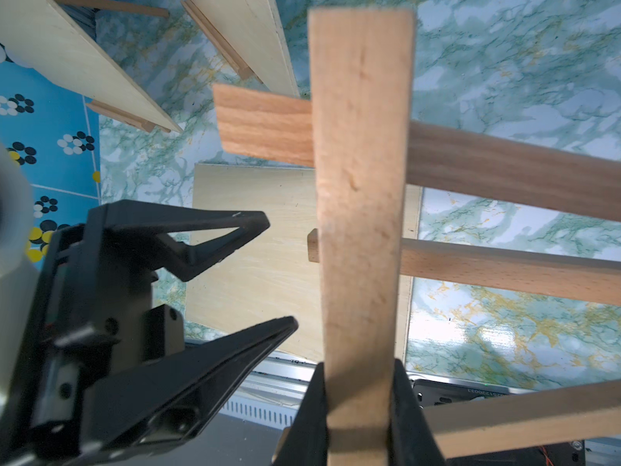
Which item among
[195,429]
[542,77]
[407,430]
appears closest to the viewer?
[407,430]

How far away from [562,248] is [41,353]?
1.464 ft

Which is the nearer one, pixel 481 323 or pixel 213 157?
pixel 481 323

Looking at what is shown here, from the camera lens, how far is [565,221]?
0.909 feet

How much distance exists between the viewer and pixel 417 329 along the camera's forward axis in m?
0.358

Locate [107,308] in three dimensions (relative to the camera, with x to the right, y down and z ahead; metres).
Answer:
(-0.092, 0.032, 0.135)

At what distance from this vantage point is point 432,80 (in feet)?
1.131

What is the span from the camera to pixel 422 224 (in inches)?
13.91

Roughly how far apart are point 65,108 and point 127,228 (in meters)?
0.672

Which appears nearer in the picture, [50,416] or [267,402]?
[50,416]

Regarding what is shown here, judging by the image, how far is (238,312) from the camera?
49.5cm

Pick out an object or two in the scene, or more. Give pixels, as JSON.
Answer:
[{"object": "crossbar", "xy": [523, 279]}]

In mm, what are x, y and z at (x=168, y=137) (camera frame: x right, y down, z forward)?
(-285, -184, 577)

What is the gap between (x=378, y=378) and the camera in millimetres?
76

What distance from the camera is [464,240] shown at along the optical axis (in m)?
0.328

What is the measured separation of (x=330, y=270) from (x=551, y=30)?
1.434 ft

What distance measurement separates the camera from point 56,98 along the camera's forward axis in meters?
0.612
